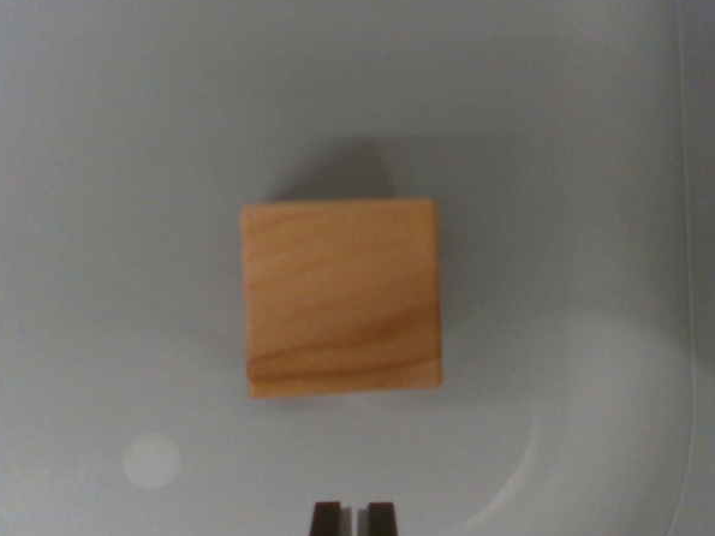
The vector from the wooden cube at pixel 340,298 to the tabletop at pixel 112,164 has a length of 3.1 in.
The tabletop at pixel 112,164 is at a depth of 7.8 in.
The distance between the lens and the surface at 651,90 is 8.4 in.
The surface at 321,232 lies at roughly 6.4 in from the camera.
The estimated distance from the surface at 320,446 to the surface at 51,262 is 3.5 in.
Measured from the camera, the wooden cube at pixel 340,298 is 6.4 in away.
